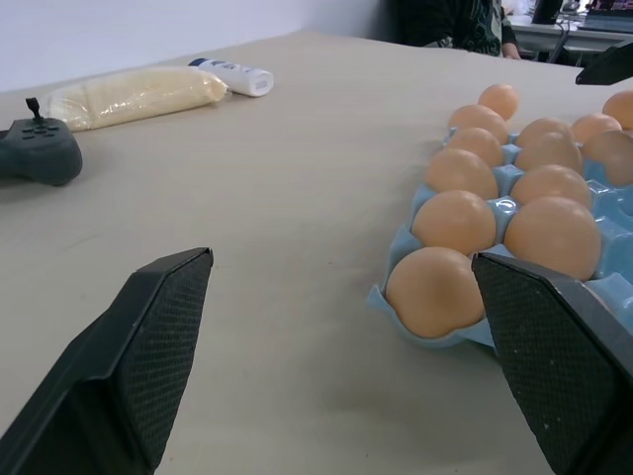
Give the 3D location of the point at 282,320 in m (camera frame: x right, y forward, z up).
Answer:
(-0.014, 0.164, -0.034)

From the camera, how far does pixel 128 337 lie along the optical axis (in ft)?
0.20

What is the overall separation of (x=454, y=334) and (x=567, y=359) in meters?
0.06

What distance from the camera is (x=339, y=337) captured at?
0.16m

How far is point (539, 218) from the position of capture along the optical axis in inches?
6.01

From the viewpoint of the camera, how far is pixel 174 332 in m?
0.08

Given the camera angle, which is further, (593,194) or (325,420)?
(593,194)

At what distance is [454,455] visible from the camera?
0.11m

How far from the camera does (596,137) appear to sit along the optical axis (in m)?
0.24

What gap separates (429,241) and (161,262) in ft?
0.36

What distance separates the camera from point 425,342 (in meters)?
0.13

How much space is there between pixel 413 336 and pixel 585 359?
73 millimetres

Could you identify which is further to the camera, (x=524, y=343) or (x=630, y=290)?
(x=630, y=290)

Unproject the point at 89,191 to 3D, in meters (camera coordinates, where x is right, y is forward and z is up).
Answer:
(-0.150, 0.258, 0.032)

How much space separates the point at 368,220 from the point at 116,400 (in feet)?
0.61

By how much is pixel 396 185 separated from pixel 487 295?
0.575ft

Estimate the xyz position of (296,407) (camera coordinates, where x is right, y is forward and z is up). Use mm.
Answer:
(-6, 131, -56)

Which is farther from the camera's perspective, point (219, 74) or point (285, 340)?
point (219, 74)

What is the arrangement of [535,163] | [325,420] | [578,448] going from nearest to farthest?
[578,448]
[325,420]
[535,163]

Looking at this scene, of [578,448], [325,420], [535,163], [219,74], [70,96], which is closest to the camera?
[578,448]

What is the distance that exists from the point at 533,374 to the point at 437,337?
2.13 inches

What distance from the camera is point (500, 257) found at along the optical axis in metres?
0.10

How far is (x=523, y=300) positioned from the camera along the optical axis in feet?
0.26
